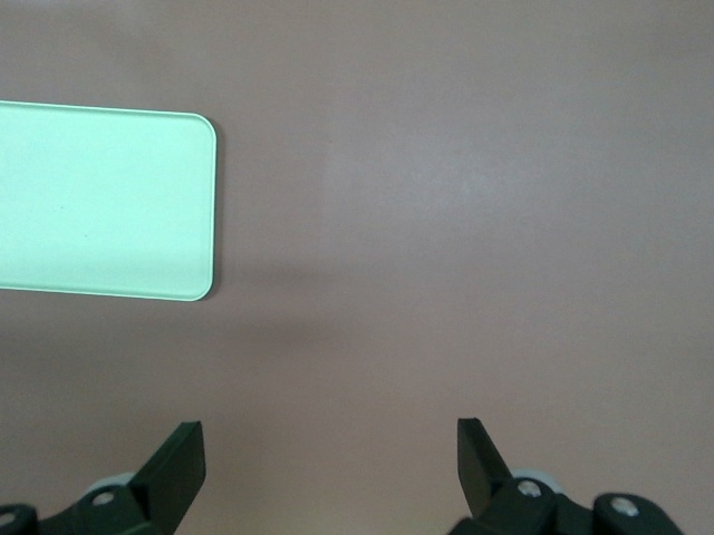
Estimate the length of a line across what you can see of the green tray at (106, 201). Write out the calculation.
Actual size ≈ 26.7 cm
Edge pixels: (99, 294), (111, 109)
Apparent size = sqrt((111 - 99)^2 + (294 - 109)^2) = 185 px
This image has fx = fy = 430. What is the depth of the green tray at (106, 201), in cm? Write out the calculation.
Distance = focal length * actual size / apparent size = 430 * 26.7 / 185 = 62.1 cm
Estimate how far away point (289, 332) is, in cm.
64.2
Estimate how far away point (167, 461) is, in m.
0.12
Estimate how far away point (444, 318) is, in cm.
63.5
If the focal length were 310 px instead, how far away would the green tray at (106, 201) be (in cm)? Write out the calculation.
Distance = focal length * actual size / apparent size = 310 * 26.7 / 185 = 44.7 cm
